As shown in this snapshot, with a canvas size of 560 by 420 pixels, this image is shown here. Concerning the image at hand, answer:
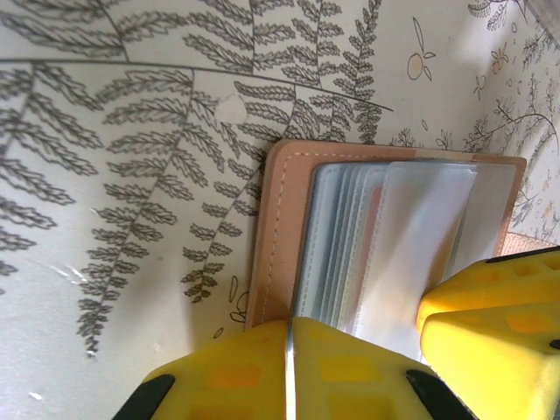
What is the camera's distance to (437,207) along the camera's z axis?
121mm

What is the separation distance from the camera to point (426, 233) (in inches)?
4.75

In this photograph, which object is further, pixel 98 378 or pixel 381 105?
pixel 381 105

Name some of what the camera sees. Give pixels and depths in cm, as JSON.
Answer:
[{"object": "open holder", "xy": [267, 229], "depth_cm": 8.1}]

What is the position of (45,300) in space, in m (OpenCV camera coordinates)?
(-0.040, 0.015, 0.057)

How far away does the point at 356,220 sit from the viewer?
0.093m

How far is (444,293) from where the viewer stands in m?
0.126

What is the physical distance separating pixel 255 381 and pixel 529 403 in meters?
0.075

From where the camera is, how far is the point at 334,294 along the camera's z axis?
9.8cm

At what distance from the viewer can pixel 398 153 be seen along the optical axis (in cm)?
10.8

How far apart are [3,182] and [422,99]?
0.374 ft

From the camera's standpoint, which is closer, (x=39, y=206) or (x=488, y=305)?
(x=39, y=206)

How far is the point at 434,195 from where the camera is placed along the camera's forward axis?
0.382 feet

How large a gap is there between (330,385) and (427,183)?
0.076 meters

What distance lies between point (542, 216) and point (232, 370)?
0.296 metres

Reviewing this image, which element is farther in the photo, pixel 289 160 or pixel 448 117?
pixel 448 117

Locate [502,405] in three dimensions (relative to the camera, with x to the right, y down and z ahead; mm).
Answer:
(60, 53, 93)

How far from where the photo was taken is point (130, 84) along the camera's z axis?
5.7 cm
